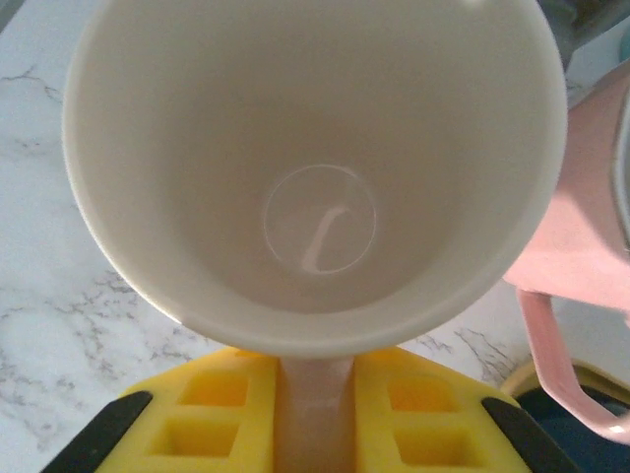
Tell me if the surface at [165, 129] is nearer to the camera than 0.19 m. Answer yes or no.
Yes.
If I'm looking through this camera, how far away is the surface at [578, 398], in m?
Approx. 0.127 m.
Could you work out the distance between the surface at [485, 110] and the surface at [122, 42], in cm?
Approx. 6.7 cm.
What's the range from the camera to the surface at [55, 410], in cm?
Approx. 18.6 cm.
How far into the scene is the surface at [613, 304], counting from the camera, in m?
Approx. 0.112 m.
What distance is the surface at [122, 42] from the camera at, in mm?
Approx. 68 mm.
